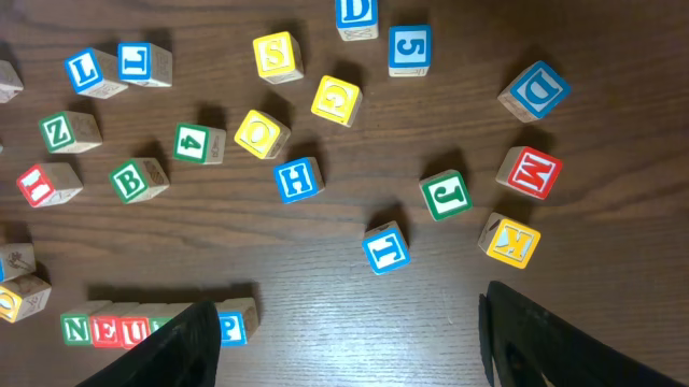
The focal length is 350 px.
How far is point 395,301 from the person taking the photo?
0.31 m

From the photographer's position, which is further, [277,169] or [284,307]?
[284,307]

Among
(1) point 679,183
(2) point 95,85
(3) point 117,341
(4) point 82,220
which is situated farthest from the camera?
(4) point 82,220

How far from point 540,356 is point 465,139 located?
0.24 metres

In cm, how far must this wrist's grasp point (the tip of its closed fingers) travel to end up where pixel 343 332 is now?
24.0

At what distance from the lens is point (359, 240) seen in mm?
305

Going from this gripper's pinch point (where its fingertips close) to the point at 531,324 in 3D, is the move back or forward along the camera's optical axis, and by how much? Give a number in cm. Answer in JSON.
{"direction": "back", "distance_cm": 2.4}

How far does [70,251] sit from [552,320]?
0.42 m

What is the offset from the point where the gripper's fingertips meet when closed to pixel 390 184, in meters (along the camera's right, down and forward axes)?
(0.042, -0.041, 0.202)

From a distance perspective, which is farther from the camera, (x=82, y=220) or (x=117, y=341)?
(x=82, y=220)

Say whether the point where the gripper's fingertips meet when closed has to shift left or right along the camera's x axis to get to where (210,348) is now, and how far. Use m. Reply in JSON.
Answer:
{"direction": "left", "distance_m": 0.033}

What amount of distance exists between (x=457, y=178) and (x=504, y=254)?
66 millimetres

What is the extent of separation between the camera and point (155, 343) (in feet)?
0.23

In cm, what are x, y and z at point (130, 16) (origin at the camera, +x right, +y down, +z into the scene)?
(-19.2, -16.0, 31.5)

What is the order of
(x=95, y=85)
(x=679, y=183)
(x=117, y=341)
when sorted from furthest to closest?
1. (x=117, y=341)
2. (x=95, y=85)
3. (x=679, y=183)

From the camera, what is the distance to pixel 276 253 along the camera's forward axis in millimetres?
318

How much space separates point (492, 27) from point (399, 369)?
0.980 feet

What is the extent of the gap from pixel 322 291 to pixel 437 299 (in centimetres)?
10.1

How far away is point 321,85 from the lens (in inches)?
10.48

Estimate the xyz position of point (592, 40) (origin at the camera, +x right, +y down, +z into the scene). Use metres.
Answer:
(0.191, -0.115, 0.263)

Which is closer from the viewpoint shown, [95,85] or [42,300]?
[95,85]

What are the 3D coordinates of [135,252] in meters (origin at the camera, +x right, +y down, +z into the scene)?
(-0.201, 0.059, 0.339)

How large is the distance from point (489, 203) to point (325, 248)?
143 millimetres

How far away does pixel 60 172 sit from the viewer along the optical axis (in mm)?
324

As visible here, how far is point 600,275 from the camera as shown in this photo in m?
0.28

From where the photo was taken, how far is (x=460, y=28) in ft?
0.91

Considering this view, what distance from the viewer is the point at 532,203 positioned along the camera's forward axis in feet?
0.92
